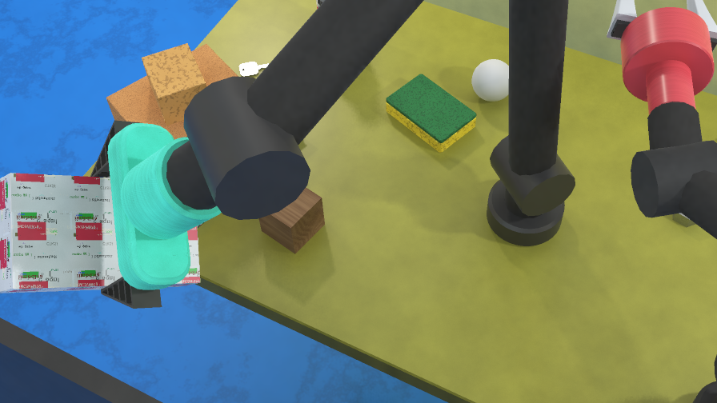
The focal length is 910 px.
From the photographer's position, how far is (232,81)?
645 millimetres

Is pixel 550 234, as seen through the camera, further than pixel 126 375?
No

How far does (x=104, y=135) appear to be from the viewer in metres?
2.154

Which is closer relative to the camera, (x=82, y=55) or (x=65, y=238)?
(x=65, y=238)

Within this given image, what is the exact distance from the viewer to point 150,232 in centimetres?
72.9

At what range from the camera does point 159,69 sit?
1.075 meters

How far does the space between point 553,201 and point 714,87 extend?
660 mm

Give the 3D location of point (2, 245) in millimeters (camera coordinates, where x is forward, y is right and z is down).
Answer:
(781, -305, 37)

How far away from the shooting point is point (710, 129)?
1202mm

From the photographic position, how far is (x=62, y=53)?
7.628 feet

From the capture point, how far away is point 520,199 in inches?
40.44

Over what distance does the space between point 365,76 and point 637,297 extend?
48.2 centimetres

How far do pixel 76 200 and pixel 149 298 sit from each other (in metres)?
0.117

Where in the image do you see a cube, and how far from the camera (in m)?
(295, 221), 1.071 m

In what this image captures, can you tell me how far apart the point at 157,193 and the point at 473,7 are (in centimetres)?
111.8

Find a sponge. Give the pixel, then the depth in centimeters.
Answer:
(430,113), 120.3 centimeters

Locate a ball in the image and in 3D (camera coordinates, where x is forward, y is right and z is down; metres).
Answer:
[491, 80], at (1.203, 0.176, -0.160)

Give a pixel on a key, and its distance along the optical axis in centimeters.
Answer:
(250,69), 129.6 centimeters

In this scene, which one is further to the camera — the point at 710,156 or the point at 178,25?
the point at 178,25

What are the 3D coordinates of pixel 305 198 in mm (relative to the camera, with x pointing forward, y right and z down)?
(1090, -64, -3)

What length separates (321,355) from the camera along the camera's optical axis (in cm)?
179.2
